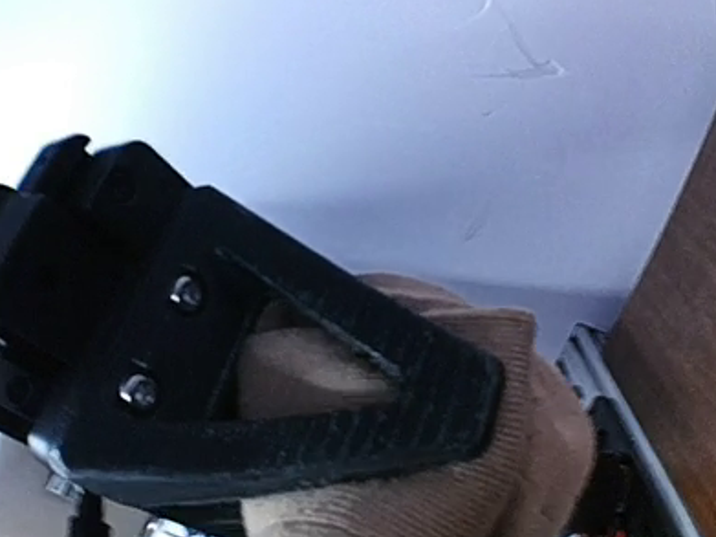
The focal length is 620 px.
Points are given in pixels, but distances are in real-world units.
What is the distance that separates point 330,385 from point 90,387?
45 millimetres

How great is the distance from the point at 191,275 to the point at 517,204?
0.482 meters

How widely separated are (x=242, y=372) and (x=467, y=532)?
0.056 metres

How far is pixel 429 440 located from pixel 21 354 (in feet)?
0.281

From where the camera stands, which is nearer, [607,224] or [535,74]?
[535,74]

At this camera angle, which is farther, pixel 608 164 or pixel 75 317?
pixel 608 164

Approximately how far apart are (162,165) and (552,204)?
1.599 ft

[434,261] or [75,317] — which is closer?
[75,317]

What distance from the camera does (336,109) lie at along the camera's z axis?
0.545 meters

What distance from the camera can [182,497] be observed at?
10.3cm

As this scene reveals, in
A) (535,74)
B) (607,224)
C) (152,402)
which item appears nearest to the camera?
(152,402)

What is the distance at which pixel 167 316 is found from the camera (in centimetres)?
11.4

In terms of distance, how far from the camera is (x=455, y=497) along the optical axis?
85 mm

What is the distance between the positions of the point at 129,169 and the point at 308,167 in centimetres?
44.9

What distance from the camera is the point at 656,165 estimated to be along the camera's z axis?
537 millimetres

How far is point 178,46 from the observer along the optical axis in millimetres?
532

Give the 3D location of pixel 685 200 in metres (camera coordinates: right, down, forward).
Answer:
(0.271, -0.055, 0.463)

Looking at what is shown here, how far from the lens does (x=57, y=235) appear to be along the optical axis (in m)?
0.119

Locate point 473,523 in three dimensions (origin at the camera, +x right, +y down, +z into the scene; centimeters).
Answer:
(1.7, 3.7, 8.4)

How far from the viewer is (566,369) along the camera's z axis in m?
0.583

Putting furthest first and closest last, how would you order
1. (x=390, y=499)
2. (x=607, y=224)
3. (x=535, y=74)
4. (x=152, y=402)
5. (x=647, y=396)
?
(x=607, y=224) → (x=535, y=74) → (x=647, y=396) → (x=152, y=402) → (x=390, y=499)

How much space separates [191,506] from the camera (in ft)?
0.386

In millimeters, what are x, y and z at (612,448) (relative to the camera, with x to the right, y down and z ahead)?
(191, 136, 428)
